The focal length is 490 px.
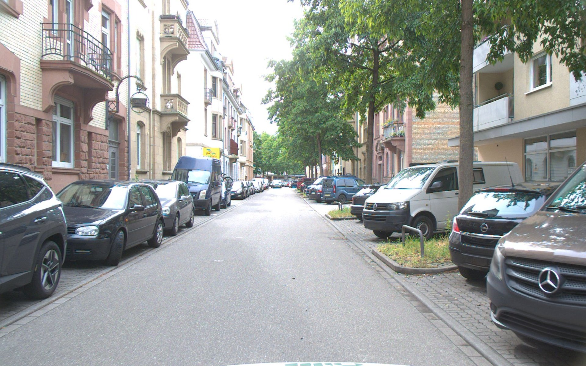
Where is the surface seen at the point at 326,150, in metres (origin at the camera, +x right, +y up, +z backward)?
(3.32, 3.24, -56.70)

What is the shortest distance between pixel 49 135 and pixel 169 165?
13.3 meters

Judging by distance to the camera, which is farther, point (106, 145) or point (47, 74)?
point (106, 145)

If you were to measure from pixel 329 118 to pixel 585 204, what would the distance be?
41.6 meters

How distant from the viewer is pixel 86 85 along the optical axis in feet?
49.8

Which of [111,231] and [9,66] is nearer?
[111,231]

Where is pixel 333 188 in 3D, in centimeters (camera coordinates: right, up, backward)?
(246, -53, -3365)

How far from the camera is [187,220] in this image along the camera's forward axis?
15.4 metres

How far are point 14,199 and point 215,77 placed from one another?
40.4 m

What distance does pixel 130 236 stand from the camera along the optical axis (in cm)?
916

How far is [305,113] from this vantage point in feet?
153

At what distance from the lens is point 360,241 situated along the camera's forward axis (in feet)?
42.9

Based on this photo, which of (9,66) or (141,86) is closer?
(9,66)

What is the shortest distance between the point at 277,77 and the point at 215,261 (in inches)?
575

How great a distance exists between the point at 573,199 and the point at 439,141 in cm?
2943

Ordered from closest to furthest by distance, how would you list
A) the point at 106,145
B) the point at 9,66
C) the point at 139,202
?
1. the point at 139,202
2. the point at 9,66
3. the point at 106,145

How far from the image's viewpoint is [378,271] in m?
8.63

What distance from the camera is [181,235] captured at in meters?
13.8

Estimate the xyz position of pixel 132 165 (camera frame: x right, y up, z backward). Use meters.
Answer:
(-7.01, 0.61, -20.87)

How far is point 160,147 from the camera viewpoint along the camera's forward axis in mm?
24833

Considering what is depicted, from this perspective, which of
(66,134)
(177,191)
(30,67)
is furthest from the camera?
(66,134)

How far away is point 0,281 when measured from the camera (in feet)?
17.4

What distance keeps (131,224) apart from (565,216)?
7435 millimetres
